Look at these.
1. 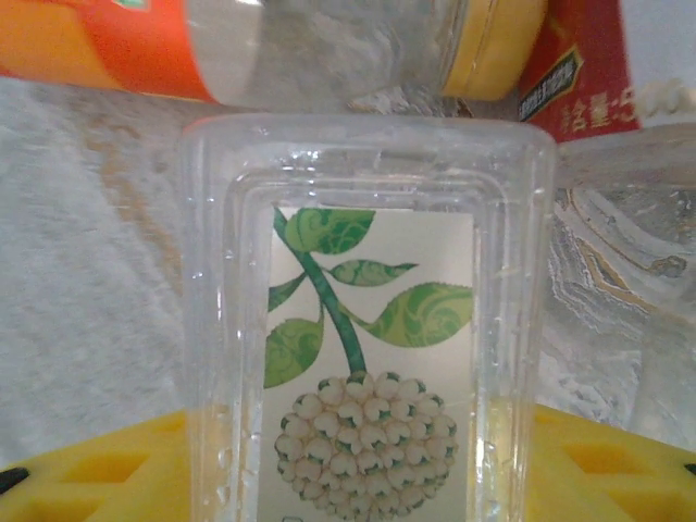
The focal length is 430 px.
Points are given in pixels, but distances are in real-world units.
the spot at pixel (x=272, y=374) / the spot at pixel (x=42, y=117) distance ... 141 millimeters
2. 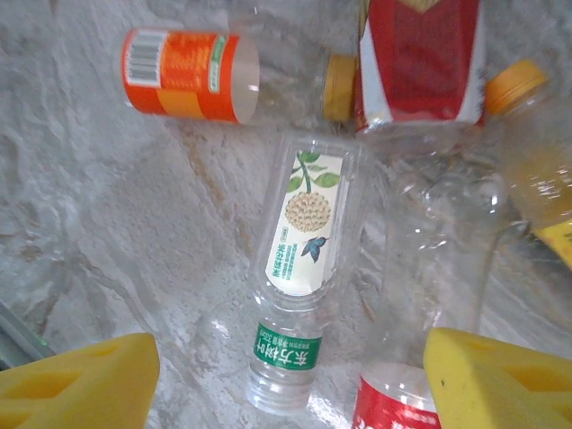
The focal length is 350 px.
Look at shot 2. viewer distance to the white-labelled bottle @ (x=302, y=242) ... 188 millimeters
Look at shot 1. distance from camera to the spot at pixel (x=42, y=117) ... 143 millimeters
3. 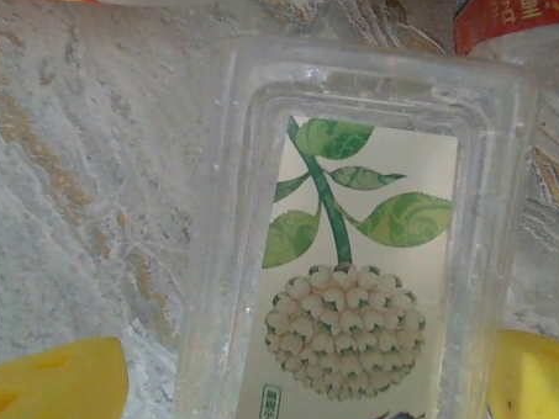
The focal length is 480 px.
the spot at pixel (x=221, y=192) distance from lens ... 75 millimeters
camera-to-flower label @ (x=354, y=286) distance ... 74 millimeters
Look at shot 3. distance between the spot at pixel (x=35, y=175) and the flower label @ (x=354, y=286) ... 110 millimeters
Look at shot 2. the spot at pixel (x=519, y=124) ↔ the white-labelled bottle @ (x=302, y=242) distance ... 134 millimeters
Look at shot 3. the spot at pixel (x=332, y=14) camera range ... 124 millimeters
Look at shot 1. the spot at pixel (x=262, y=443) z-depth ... 61 millimeters
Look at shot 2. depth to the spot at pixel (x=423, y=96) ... 172 millimeters
